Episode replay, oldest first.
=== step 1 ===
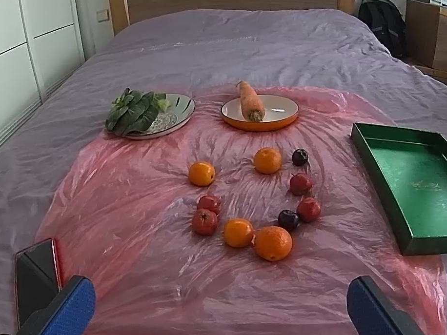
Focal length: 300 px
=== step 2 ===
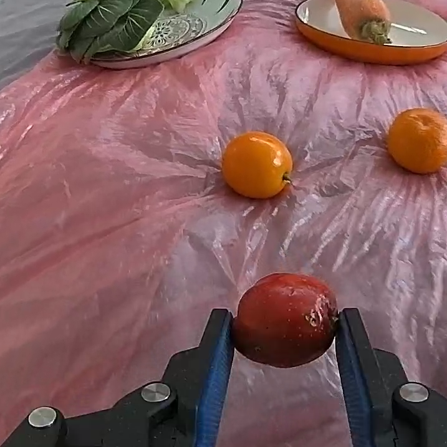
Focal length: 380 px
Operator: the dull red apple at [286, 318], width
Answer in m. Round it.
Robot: 0.03 meters
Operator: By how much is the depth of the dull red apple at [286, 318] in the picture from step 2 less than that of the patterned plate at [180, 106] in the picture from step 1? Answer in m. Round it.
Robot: 0.60 meters
